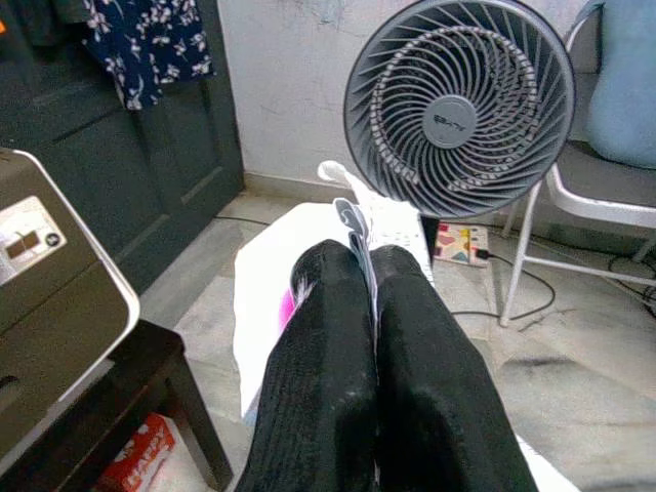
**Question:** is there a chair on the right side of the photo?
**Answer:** yes, there is

**Question:** Quick one: point (164,342) or point (86,281), which is farther out from the camera?
**Answer:** Point (164,342)

**Question:** Report the point-to-point distance between the point seen at (355,221) and point (164,342).
**Answer:** 0.496 m

**Question:** Depth order question: does the point seen at (355,221) come after point (411,325) going away from the camera? Write 1 for yes and 0 for no.
**Answer:** 1

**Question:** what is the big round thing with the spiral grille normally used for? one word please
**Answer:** cooling

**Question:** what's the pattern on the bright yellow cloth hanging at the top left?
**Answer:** the hanging cloth is actually dark blue, not yellow, and it has a white floral pattern.

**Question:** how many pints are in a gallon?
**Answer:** 8 pints

